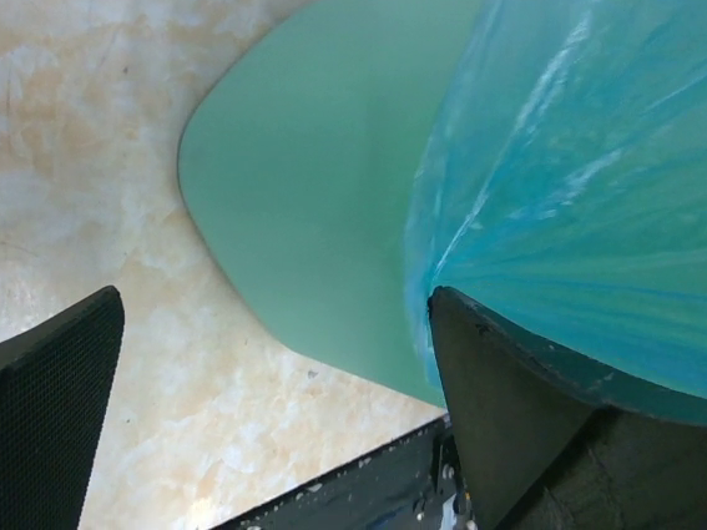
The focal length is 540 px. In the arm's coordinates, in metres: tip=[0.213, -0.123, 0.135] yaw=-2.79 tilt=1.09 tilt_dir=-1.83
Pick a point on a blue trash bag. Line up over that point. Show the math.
Blue trash bag: pixel (564, 180)
Spot straight below the gripper: (68, 263)
Error right in the image ≈ 0.053 m
Error up in the image ≈ 0.035 m
Image right, in the arm's axes = (cos(yaw), sin(yaw)) = (cos(-2.79), sin(-2.79)) = (-0.939, -0.344)
Image up, in the arm's axes = (-sin(yaw), cos(yaw)) = (0.344, -0.939)
Move = error right · image right + error up · image up = 0.053 · (-0.939, -0.344) + 0.035 · (0.344, -0.939) = (-0.038, -0.051) m
Goal = tip + move = (0.213, -0.123) + (-0.038, -0.051) = (0.175, -0.174) m
Length of the move = √((-0.038)² + (-0.051)²) = 0.064 m
Lined up before the move (within 0.02 m)? 0.064 ≥ 0.02, so no
